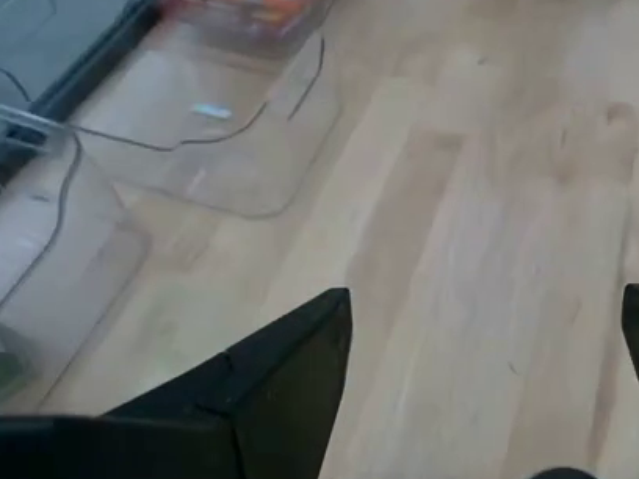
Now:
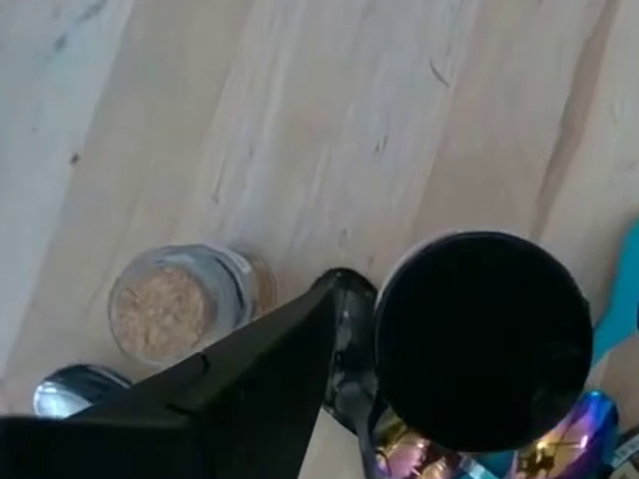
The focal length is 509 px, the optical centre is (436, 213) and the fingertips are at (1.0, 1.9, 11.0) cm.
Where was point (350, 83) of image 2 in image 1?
[455, 375]
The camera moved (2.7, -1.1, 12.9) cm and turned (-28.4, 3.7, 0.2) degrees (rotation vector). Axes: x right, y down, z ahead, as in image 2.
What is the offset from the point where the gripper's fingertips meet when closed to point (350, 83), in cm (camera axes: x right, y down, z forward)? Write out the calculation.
In image 1: (455, 375)
Lens distortion: small
Corrected for the turn = (455, 375) rotated by (28.4, -3.7, -0.2) degrees = (421, 116)
Disparity in x = 421 - 350 = 71 px
Pixels from centre = 421 - 436 = -15 px
Depth = (focal length * move right - pixels from centre * move ahead) / disparity = (509 * 2.7 - (-15) * 12.9) / 71 = (1374.3 - (-193.5)) / 71 = 1567.8 / 71 = 22.1 cm
Right of the camera = (x - centre x) * depth / focal length = (350 - 436) * 22.1 / 509 = -3.7 cm
Down from the camera = (y - centre y) * depth / focal length = (83 - 213) * 22.1 / 509 = -5.6 cm
Offset = (right, down, depth) - fingertips = (-3.7, -5.6, 22.1) - (1.0, 1.9, 11.0) = (-4.7, -7.5, 11.1) cm
Between the fingers? no
